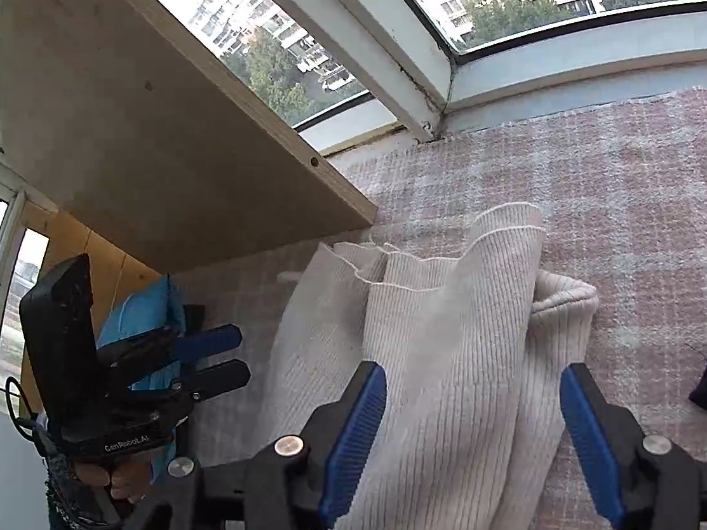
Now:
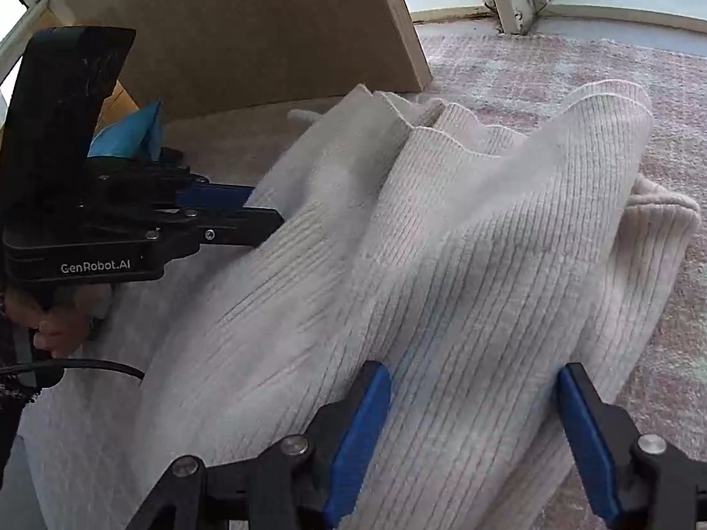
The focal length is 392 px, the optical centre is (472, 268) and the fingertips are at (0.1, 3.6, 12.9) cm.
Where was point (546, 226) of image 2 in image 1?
[472, 368]
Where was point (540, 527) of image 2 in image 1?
out of view
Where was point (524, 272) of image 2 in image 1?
[466, 401]
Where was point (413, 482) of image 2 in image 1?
out of view
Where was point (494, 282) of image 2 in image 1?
[448, 408]
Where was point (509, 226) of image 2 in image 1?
[448, 372]
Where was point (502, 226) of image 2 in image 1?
[444, 371]
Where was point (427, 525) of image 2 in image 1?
out of view
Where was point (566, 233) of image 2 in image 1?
[487, 368]
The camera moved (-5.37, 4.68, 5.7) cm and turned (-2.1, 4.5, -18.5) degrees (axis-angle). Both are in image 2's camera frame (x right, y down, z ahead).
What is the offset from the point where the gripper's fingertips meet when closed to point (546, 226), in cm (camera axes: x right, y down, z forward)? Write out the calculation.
Same point in image 1: (472, 368)
Lens distortion: small
With the camera's turn undone = (472, 368) rotated by (2.1, -4.5, 18.5) degrees = (412, 344)
Disparity in x = 412 − 546 = -134 px
Pixels from centre = 412 − 472 = -60 px
Depth = (focal length × move right − pixels from centre × move ahead) / disparity = (392 × (-5.37) − (-60) × 5.7) / (-134) = (-2105.04 − (-342)) / (-134) = -1763.04 / (-134) = 13.2 cm
Right of the camera = (x − centre x) × depth / focal length = (546 − 472) × 13.2 / 392 = 2.5 cm
Down from the camera = (y − centre y) × depth / focal length = (226 − 268) × 13.2 / 392 = -1.4 cm
Offset = (right, down, depth) − fingertips = (2.5, -1.4, 13.2) − (0.1, 3.6, 12.9) = (2.4, -5.0, 0.3) cm
Between the fingers? no
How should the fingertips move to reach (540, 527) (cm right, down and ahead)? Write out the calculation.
Same point in image 1: out of view, so can't triangulate
Depth ≈ 11.8 cm
Right of the camera ≈ 2.5 cm
Down from the camera ≈ 9.4 cm
Offset = (right, down, depth) − fingertips = (2.5, 9.4, 11.8) − (0.1, 3.6, 12.9) = (2.4, 5.8, -1.1) cm
Between the fingers? no
